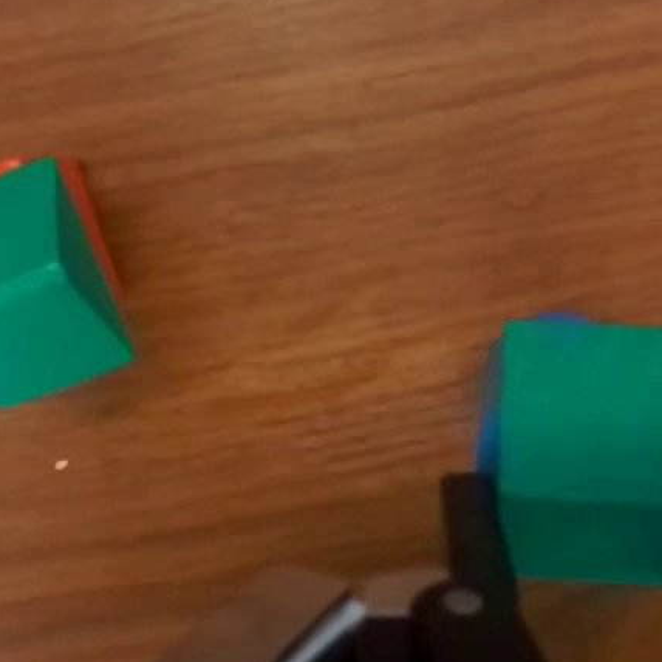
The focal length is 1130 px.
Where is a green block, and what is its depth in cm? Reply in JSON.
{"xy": [608, 407], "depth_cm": 17.0}
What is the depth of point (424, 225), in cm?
24.3
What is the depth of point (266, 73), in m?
0.238
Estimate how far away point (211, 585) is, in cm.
27.1
